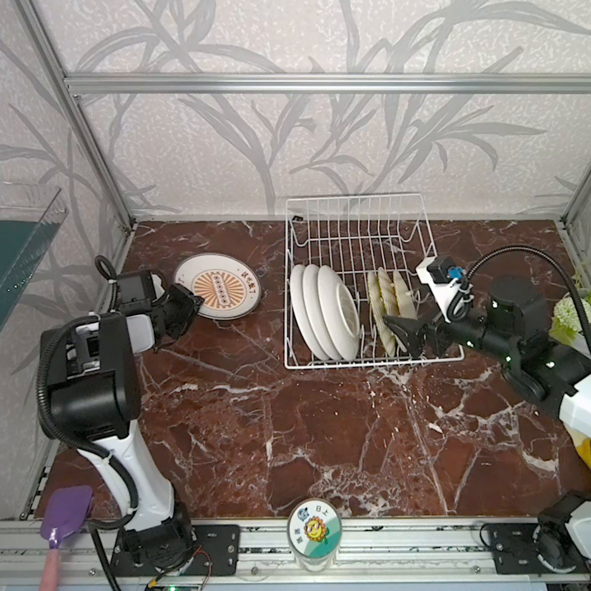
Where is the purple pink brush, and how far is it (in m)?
(69, 506), 0.799 m
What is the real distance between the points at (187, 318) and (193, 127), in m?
0.445
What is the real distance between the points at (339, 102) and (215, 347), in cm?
59.8
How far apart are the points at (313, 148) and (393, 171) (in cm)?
21.1
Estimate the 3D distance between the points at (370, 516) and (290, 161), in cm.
78.6
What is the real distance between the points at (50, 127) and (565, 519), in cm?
114.2
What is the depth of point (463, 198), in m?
1.251
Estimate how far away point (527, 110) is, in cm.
104.8
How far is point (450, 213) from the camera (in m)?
1.279
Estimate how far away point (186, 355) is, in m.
0.986
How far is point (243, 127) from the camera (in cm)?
107.0
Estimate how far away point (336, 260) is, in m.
1.120
